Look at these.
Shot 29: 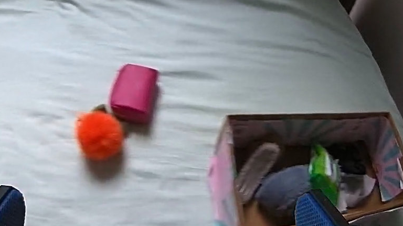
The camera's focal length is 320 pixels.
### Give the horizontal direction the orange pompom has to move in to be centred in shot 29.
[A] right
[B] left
A

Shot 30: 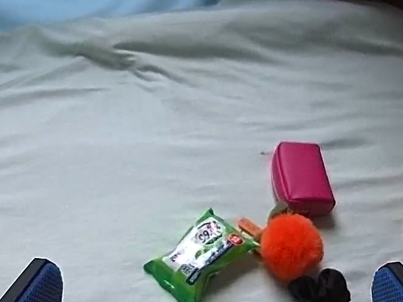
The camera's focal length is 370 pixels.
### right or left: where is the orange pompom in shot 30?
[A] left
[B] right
B

